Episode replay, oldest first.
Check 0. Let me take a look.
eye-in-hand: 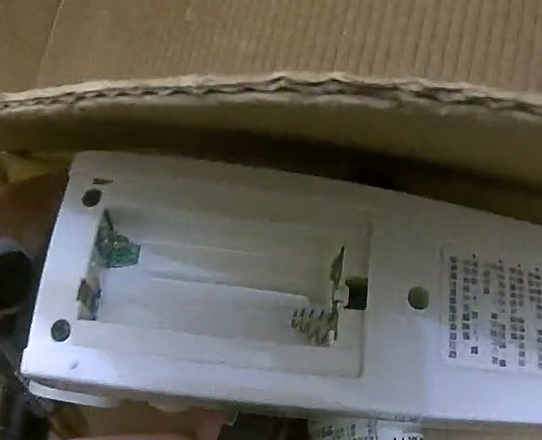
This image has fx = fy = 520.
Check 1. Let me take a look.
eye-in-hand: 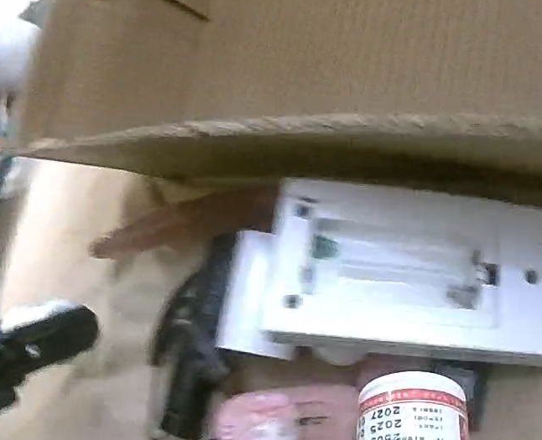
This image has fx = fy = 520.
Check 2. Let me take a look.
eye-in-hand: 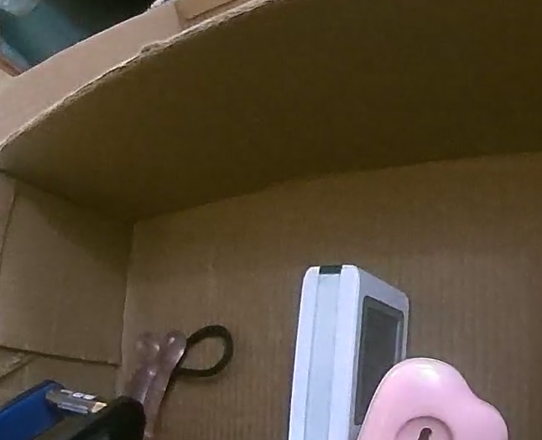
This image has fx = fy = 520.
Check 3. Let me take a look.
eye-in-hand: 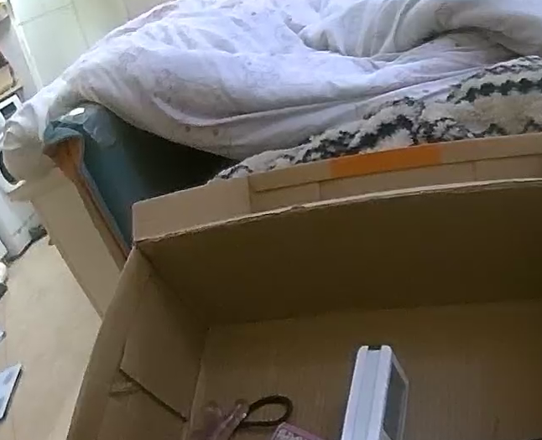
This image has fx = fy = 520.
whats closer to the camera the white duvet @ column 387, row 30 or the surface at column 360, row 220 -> The surface at column 360, row 220.
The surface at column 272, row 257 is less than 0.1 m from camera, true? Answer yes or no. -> No.
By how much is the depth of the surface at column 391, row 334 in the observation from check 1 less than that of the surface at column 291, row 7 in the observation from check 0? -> 0.026 m.
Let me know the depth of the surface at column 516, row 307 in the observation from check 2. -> 0.161 m.
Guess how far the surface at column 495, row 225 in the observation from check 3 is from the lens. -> 0.263 m.
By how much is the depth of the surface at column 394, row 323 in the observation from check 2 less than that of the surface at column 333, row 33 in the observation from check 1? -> 0.064 m.
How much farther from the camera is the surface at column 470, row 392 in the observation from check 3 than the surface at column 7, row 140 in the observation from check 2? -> 0.068 m.
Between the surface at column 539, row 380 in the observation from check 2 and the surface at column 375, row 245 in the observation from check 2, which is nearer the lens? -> The surface at column 539, row 380 in the observation from check 2.
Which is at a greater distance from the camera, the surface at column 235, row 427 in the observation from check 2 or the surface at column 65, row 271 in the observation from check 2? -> The surface at column 65, row 271 in the observation from check 2.
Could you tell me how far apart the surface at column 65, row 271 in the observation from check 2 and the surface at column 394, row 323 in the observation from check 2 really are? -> 0.170 m.
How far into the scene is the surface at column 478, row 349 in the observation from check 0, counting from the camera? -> 0.078 m.
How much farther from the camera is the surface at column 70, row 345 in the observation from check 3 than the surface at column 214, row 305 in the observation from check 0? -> 1.490 m.
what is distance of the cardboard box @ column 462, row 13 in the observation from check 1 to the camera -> 0.199 m.
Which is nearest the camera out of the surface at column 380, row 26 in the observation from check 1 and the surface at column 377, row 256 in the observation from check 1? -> The surface at column 377, row 256 in the observation from check 1.
